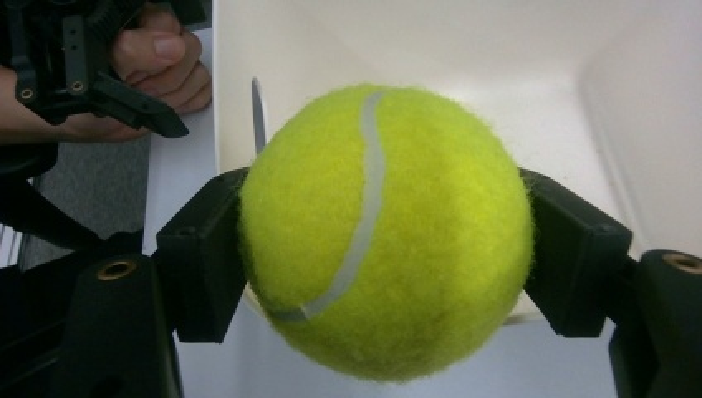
[request] Camera-to-ball located at x=384, y=237 range?
A) 14.5 cm
B) 6.6 cm
C) 3.0 cm
[reply] B
[request] What's the camera depth reading for the surface at x=128, y=121?
A) 17.2 cm
B) 34.4 cm
C) 24.3 cm
D) 12.2 cm
[reply] A
[request] The surface at x=240, y=241 and the surface at x=576, y=166: which is further from the camera?
A) the surface at x=576, y=166
B) the surface at x=240, y=241
[reply] A
[request] The surface at x=187, y=314 vs the surface at x=101, y=208, which is nearer the lens?
A) the surface at x=187, y=314
B) the surface at x=101, y=208
[reply] A
